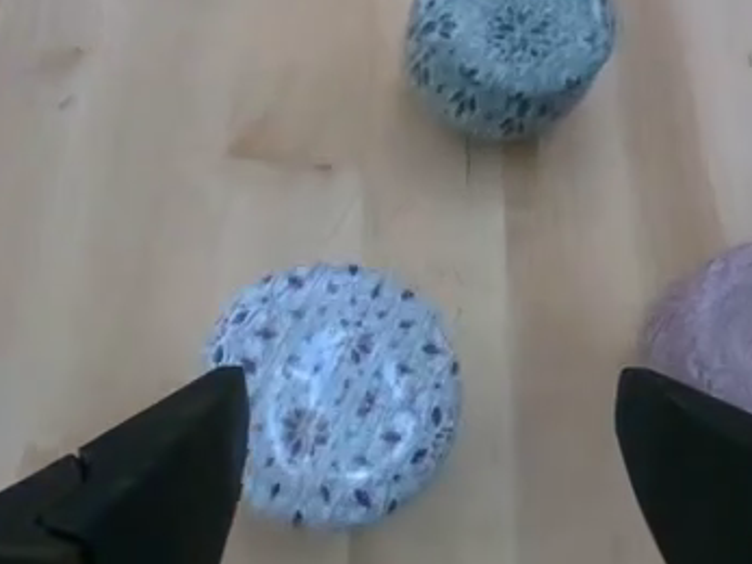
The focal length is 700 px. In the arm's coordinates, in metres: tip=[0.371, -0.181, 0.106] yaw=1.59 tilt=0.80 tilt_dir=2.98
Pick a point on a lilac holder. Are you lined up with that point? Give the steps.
Lilac holder: at (336, 393)
Where the gripper would land, going straight down: (375, 457)
Gap right in the picture ≈ -0.009 m
Gap up in the picture ≈ 0.014 m
Picture right, in the arm's axes = (cos(yaw), sin(yaw)) = (cos(1.59), sin(1.59)) = (-0.019, 1.000)
Picture up, in the arm's axes = (-sin(yaw), cos(yaw)) = (-1.000, -0.019)
Move = gap right × picture right + gap up × picture up = -0.009 × (-0.019, 1.000) + 0.014 × (-1.000, -0.019) = (-0.014, -0.009) m
Target = tip + move = (0.371, -0.181) + (-0.014, -0.009) = (0.357, -0.190) m
Distance to move = √((-0.014)² + (-0.009)²) = 0.017 m
Lined up (within 0.02 m)? 0.017 < 0.02, so yes
